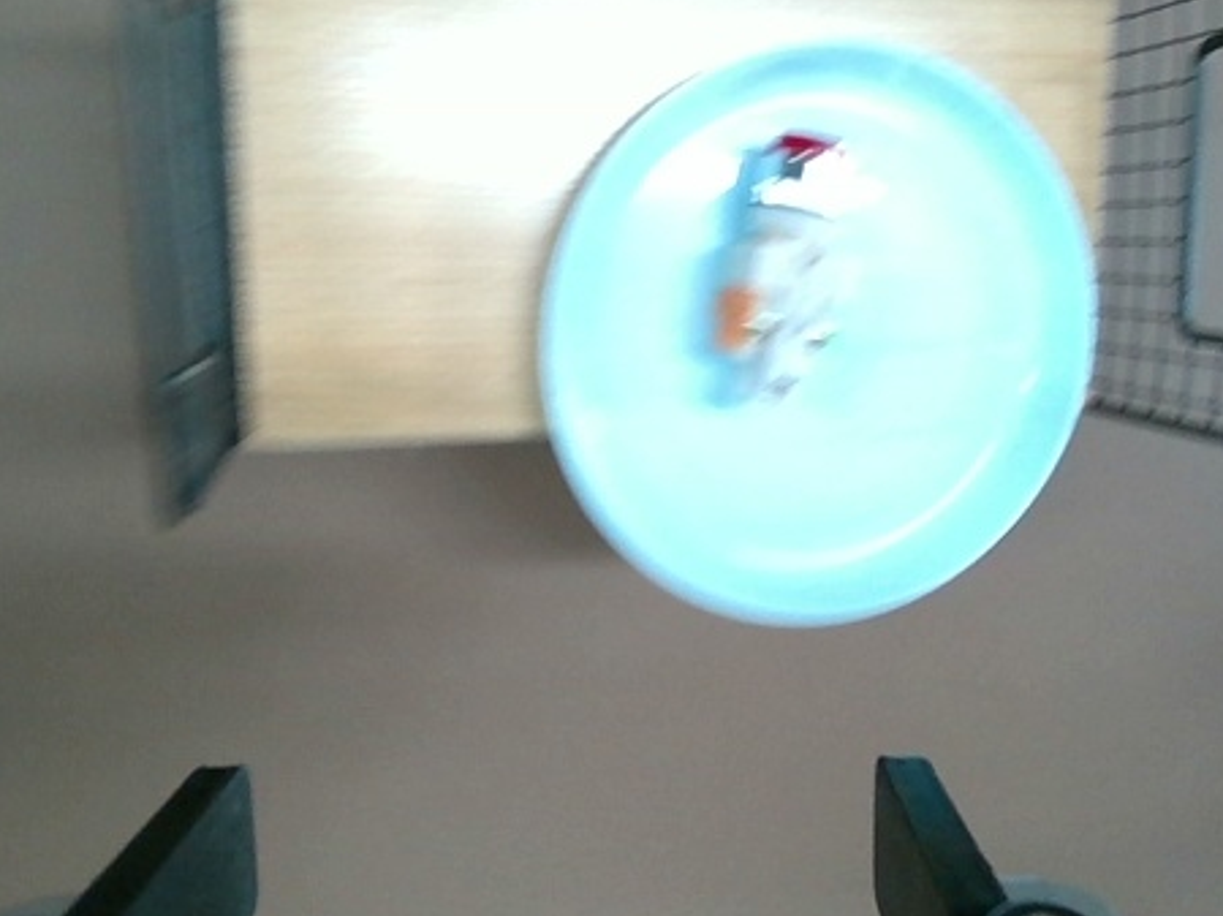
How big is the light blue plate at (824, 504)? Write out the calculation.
True span ≈ 18.2 cm
Edges: (818, 44), (818, 623)
Apparent span = 623 - 44 = 579 px
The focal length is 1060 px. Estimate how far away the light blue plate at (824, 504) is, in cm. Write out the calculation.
Depth = focal length × true span / apparent span = 1060 × 18.2 / 579 = 33.3 cm
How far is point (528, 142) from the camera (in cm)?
32.2
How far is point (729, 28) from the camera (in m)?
0.330
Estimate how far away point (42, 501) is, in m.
0.456
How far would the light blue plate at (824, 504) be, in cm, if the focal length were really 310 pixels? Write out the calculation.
Depth = focal length × true span / apparent span = 310 × 18.2 / 579 = 9.7 cm
